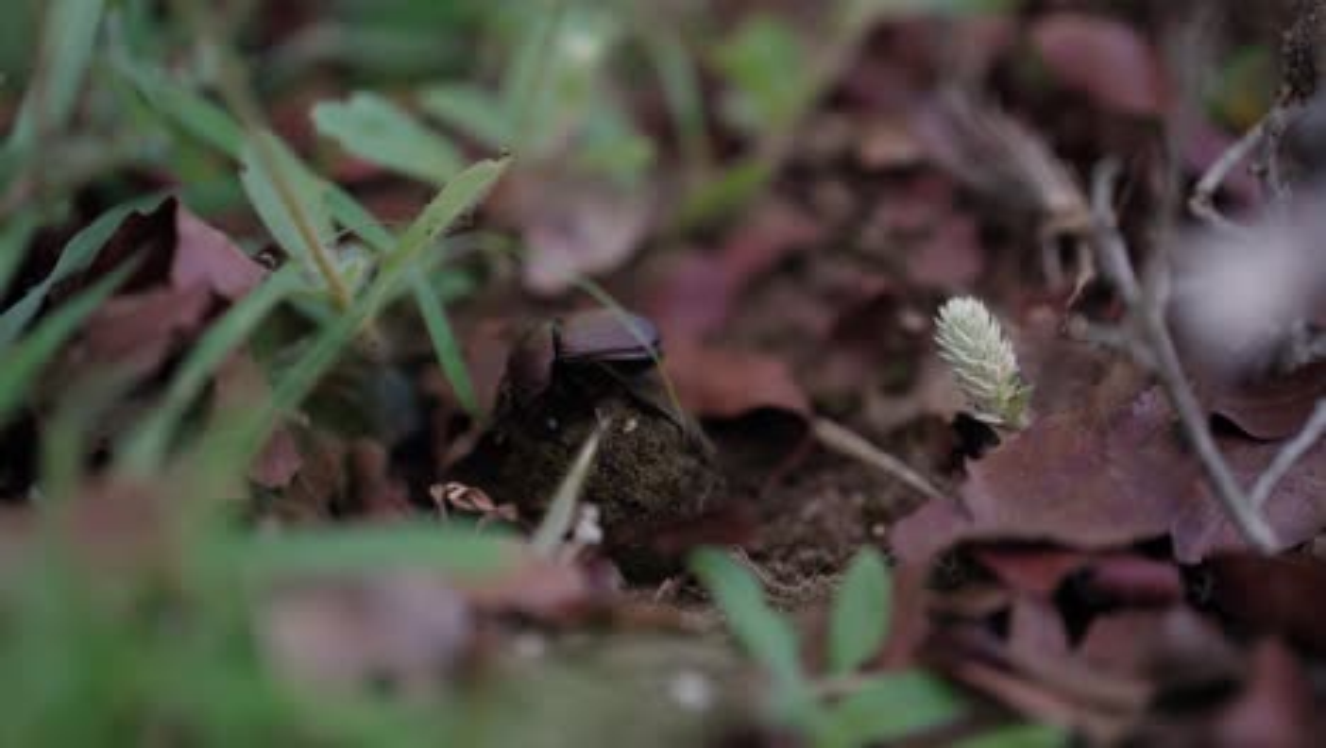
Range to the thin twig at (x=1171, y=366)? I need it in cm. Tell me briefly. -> Estimated at 30.5 centimeters.
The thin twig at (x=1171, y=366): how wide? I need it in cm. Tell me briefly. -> Approximately 0.3 centimeters.
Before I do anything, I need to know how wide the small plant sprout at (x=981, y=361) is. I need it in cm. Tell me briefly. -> The small plant sprout at (x=981, y=361): about 0.9 centimeters.
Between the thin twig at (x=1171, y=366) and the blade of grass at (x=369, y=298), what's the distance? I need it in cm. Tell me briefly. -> Looks like 11.1 centimeters.
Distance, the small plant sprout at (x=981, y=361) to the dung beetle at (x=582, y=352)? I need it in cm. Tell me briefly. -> Approximately 5.9 centimeters.
